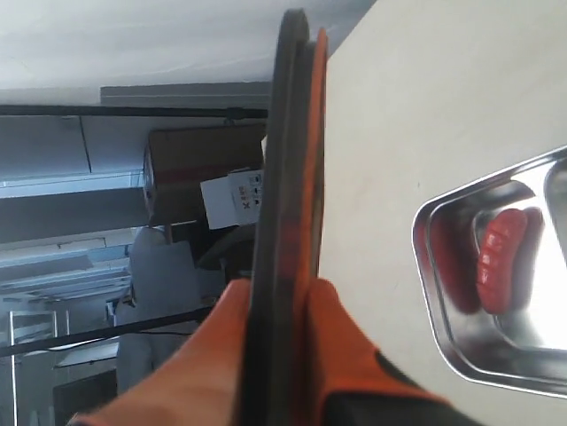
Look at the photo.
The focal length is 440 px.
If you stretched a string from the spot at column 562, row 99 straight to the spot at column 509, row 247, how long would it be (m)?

0.122 meters.

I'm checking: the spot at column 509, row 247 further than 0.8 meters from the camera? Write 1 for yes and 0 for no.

0

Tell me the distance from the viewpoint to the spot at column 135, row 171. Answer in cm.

234.4 centimeters.

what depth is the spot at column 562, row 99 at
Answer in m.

0.336 meters.

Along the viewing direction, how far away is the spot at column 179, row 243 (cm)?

211.8 centimeters.

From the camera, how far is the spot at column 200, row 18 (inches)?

24.6 inches.

